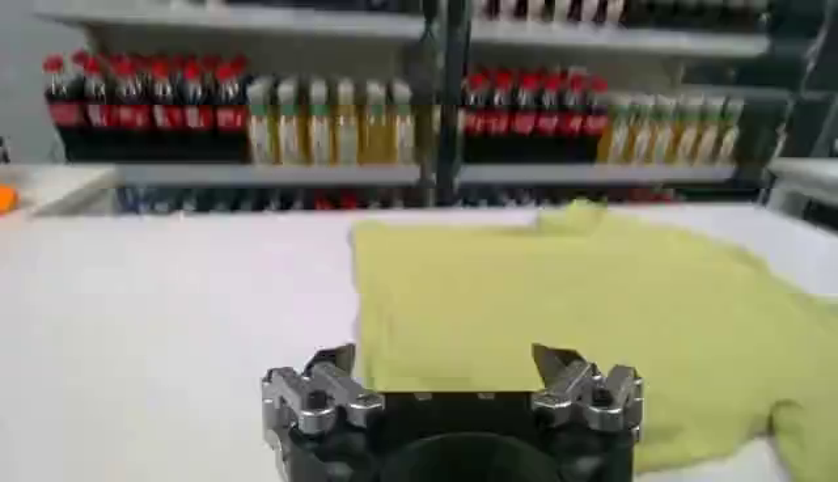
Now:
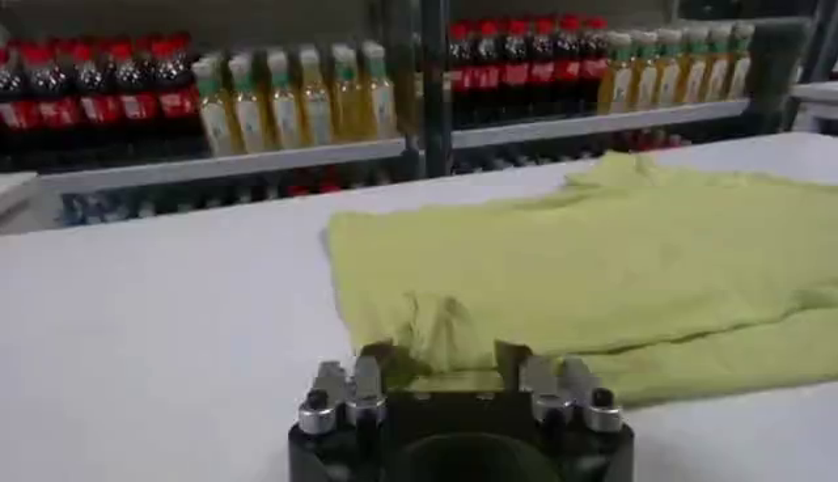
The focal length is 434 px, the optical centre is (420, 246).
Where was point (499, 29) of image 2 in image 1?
[513, 82]
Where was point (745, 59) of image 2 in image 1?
[734, 131]
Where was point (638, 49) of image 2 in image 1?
[636, 111]
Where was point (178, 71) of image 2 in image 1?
[234, 90]
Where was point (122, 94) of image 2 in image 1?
[187, 106]
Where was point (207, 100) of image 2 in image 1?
[255, 117]
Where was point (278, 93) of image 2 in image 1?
[315, 118]
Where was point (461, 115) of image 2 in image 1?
[472, 153]
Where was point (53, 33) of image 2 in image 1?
[135, 48]
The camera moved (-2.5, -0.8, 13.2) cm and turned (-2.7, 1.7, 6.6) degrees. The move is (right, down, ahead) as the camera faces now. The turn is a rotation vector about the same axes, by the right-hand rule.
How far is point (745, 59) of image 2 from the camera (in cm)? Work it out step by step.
Match in image 1: (734, 131)
Lens distortion: small
Corrected for the turn = (734, 131) rotated by (2.7, -1.7, -6.6) degrees = (703, 77)
Parallax in x = 703 − 745 = -42 px
Pixels from centre = 703 − 420 = 283 px
Depth = (focal length × move right − pixels from centre × move ahead) ÷ parallax = (434 × (-2.5) − 283 × 13.2) ÷ (-42) = (-1085 − 3735.6) ÷ (-42) = -4820.6 ÷ (-42) = 114.8 cm
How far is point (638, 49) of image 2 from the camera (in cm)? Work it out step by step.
Match in image 1: (636, 111)
Lens distortion: small
Corrected for the turn = (636, 111) rotated by (2.7, -1.7, -6.6) degrees = (606, 67)
Parallax in x = 606 − 638 = -32 px
Pixels from centre = 606 − 420 = 186 px
Depth = (focal length × move right − pixels from centre × move ahead) ÷ parallax = (434 × (-2.5) − 186 × 13.2) ÷ (-32) = (-1085 − 2455.2) ÷ (-32) = -3540.2 ÷ (-32) = 110.6 cm
